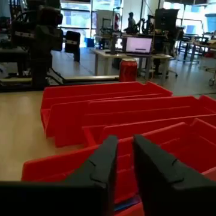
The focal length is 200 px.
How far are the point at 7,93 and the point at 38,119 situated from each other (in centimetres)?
23.6

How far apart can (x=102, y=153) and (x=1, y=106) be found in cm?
57.9

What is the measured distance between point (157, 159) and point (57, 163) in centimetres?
16.9

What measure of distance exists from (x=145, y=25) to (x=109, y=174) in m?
4.102

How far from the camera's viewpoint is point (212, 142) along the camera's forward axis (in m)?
0.304

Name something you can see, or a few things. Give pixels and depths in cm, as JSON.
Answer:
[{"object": "red can", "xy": [128, 68], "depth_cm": 70.7}]

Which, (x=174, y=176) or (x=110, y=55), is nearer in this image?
(x=174, y=176)

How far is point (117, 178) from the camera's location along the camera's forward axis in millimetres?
264

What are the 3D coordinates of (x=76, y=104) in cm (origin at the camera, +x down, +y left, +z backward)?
(-0.6, 5.9, -36.1)

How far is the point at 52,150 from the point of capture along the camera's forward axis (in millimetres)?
390

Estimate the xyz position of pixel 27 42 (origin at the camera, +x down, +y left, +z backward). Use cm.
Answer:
(-17.5, 21.5, -51.7)

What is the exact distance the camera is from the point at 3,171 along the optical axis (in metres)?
0.326

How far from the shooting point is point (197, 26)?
4.512 m

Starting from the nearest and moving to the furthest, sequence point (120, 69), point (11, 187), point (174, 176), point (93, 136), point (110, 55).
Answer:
point (11, 187)
point (174, 176)
point (93, 136)
point (120, 69)
point (110, 55)

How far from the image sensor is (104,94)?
0.478 metres

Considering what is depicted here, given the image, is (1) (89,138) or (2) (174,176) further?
(1) (89,138)

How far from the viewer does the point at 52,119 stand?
35.8 centimetres

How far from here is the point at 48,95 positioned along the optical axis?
43.7 cm
